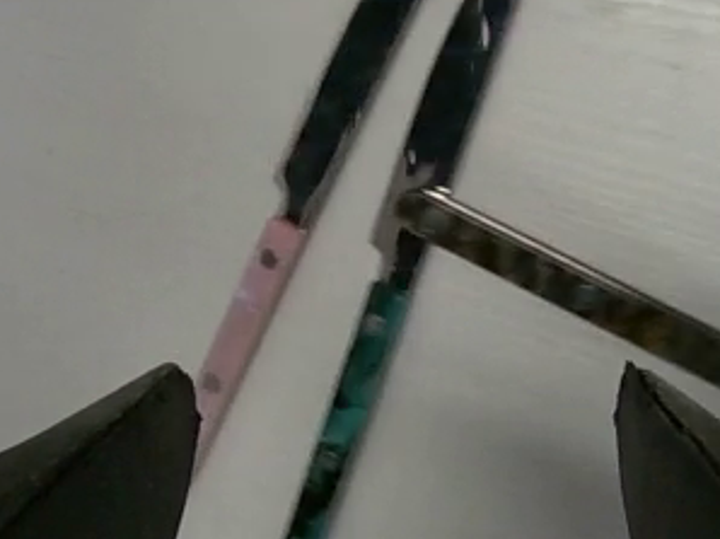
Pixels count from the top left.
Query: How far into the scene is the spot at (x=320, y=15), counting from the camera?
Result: 27.8 cm
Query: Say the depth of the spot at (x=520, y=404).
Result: 26.8 cm
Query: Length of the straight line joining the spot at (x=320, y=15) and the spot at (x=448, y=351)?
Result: 10.4 cm
